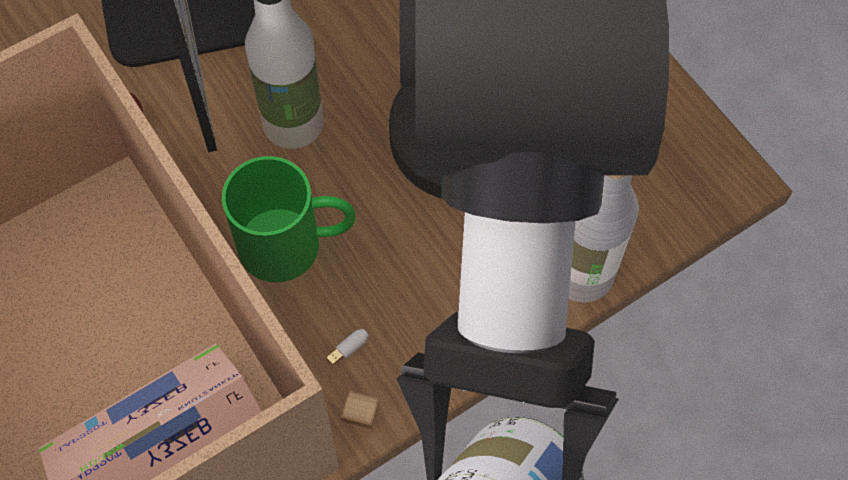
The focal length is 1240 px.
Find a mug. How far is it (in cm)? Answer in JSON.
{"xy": [274, 207], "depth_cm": 116.8}
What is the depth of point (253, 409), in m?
1.021
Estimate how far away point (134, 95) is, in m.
1.196
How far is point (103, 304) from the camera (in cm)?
113.2
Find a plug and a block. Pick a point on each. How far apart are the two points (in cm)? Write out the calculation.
Plug: pixel (348, 346), depth ≈ 110.8 cm
Block: pixel (360, 409), depth ≈ 107.9 cm
Offset across the image ≈ 5.4 cm
Depth offset = 110.8 - 107.9 = 2.9 cm
Straight-line distance = √(offset across the image² + depth offset²) = √(5.4² + 2.9²) = 6.1 cm
